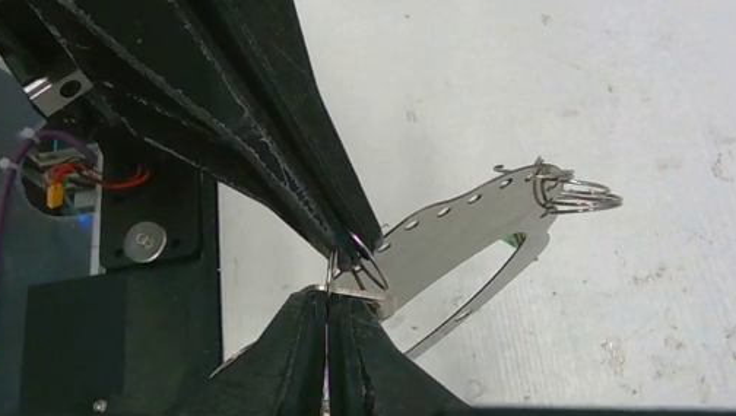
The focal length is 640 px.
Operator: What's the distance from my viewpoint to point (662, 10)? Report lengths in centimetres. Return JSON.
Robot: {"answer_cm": 44.9}
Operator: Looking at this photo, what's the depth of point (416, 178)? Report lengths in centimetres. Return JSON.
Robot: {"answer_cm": 41.7}
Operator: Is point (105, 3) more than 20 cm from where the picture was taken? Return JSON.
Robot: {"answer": false}
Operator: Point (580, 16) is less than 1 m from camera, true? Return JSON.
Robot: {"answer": true}
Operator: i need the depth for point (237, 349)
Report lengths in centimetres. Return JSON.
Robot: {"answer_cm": 38.4}
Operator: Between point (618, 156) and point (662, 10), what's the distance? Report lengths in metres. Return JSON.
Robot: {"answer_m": 0.121}
